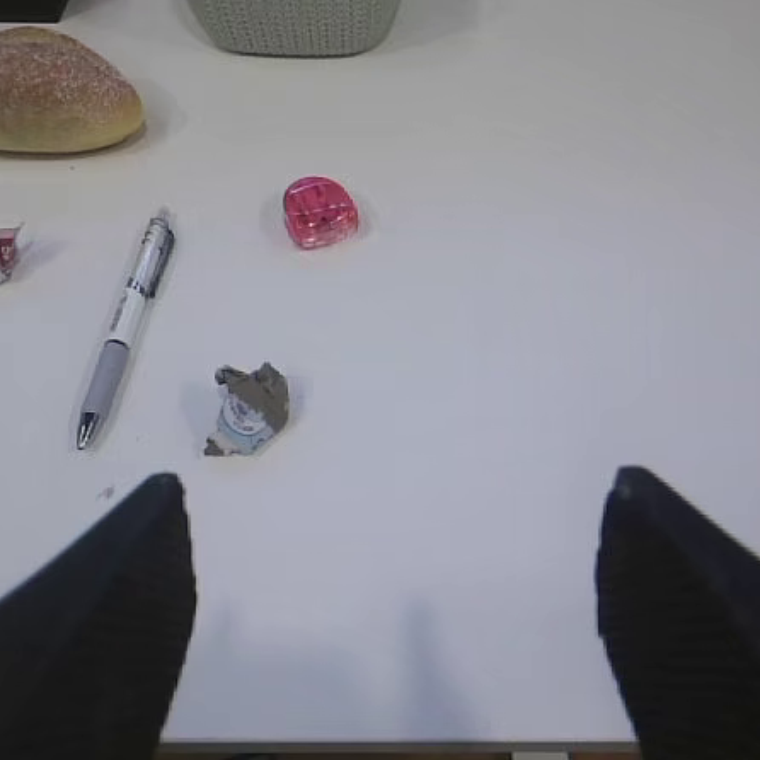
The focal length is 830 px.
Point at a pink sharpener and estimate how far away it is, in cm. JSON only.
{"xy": [321, 210], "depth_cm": 44.8}
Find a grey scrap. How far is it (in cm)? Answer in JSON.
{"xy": [253, 418], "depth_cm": 36.5}
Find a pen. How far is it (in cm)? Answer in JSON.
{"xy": [159, 239], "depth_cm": 44.3}
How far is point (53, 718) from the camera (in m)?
0.075
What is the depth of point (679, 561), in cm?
9.1
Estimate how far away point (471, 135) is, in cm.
50.8
